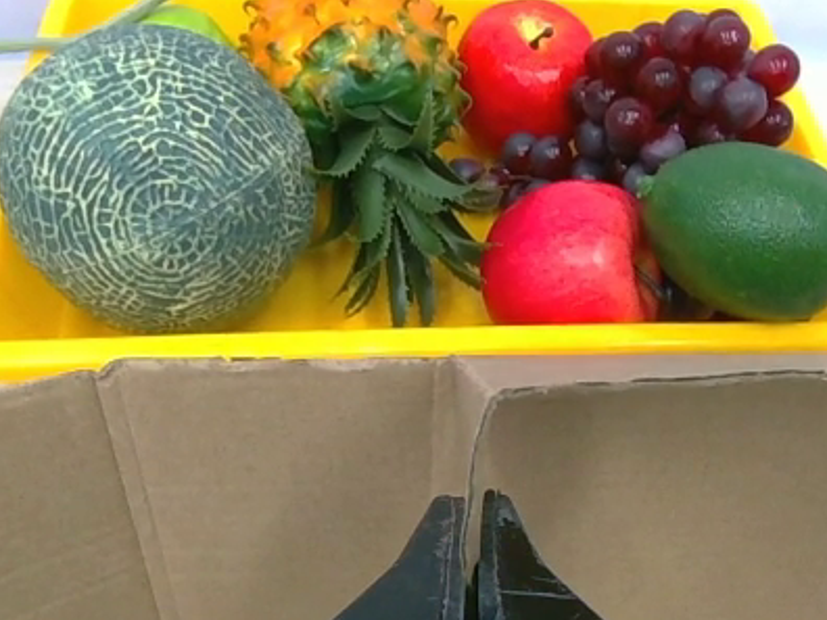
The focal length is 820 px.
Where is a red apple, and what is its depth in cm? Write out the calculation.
Pixel: (564, 253)
Endpoints: (483, 253), (647, 250)
Span in the image = sqrt((647 - 483)^2 + (253 - 250)^2) = 164 px
Physical span: about 6.6 cm
Distance from the camera = focal length * physical span / span in the image = 820 * 6.6 / 164 = 33.0 cm
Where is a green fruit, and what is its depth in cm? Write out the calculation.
Pixel: (759, 232)
Endpoints: (753, 145), (753, 318)
Span in the image = 318 - 145 = 173 px
Physical span: about 6.3 cm
Distance from the camera = focal length * physical span / span in the image = 820 * 6.3 / 173 = 29.9 cm
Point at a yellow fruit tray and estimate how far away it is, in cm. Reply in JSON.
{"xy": [7, 326], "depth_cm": 31.5}
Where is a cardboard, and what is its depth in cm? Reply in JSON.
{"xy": [767, 514], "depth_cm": 17.6}
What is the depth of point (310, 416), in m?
0.171
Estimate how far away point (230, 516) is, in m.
0.179
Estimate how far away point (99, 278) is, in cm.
29.2
